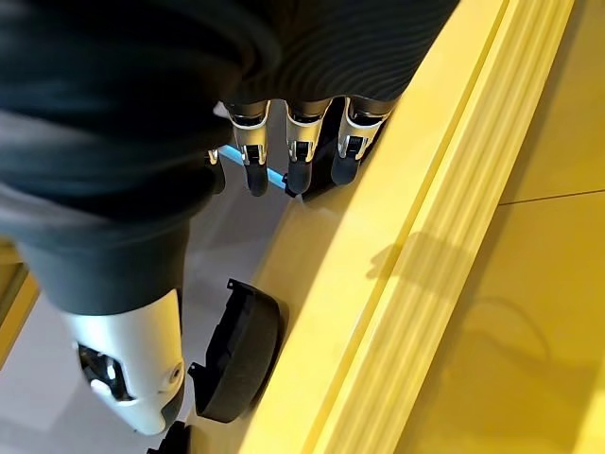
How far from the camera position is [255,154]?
166 mm

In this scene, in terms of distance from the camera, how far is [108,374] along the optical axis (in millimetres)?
74

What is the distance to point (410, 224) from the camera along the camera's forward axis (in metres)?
0.203

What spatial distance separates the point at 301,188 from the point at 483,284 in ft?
0.429

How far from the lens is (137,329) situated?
0.070 m

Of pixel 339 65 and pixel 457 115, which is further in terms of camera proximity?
pixel 457 115

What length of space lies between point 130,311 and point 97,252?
18mm

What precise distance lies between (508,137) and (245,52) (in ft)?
0.697

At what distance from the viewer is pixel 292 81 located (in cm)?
8.2

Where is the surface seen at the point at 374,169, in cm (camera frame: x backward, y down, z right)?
(-29.2, -7.0, 8.5)

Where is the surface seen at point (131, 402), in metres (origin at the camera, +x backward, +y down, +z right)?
(-0.079, 0.042, -0.041)

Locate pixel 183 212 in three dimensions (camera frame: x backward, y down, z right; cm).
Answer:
(-6.1, -0.6, -2.1)

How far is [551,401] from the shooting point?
138 mm

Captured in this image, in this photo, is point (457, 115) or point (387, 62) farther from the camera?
point (457, 115)

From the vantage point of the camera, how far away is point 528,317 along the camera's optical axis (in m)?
0.162

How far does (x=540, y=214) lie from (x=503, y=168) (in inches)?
1.47

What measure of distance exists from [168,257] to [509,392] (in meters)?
0.182

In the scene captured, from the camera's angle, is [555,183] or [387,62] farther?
[555,183]

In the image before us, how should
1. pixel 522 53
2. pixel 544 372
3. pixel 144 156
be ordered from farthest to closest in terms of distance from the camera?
pixel 522 53
pixel 544 372
pixel 144 156

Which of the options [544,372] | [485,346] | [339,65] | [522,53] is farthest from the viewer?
[522,53]

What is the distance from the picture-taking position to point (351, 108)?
125mm

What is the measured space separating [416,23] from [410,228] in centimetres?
14.9

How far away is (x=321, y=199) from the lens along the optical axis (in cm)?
42.6
